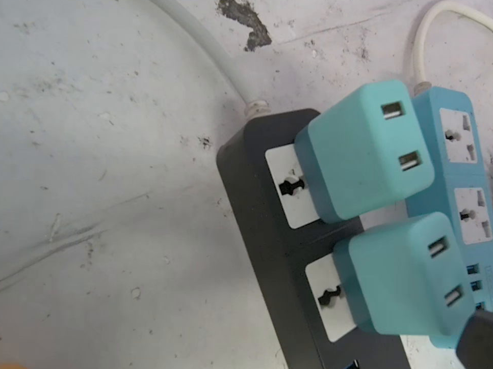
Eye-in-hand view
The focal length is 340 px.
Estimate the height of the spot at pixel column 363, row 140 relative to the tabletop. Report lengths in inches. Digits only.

2.8

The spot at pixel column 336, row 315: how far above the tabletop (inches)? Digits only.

1.2

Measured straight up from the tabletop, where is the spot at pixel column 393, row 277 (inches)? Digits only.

2.4

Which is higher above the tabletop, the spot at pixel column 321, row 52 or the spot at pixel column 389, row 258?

spot at pixel column 389, row 258

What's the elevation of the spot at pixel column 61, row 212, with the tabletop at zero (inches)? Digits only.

0.0

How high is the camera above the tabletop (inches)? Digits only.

6.1

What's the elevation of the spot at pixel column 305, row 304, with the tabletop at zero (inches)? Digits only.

1.2

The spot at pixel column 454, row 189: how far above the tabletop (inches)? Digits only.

1.2

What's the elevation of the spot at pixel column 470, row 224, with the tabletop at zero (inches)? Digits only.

1.2

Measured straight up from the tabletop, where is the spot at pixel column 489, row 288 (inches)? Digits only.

1.2

